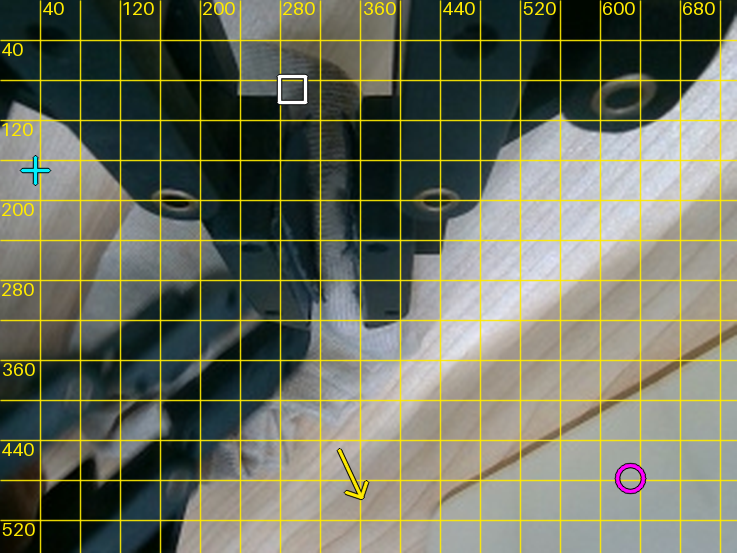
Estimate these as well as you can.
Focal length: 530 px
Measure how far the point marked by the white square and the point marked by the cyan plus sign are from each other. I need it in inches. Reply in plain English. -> Roughly 3.6 inches in a straight line.
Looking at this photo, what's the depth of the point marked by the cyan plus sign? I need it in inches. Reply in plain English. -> The camera is 5.9 inches from the point marked by the cyan plus sign.
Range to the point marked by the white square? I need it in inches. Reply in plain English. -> 4.0 inches, roughly.
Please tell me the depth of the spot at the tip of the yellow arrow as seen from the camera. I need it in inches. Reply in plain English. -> That's 8.5 inches.
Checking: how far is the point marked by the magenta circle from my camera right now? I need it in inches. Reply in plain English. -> Its depth is about 5.8 inches.
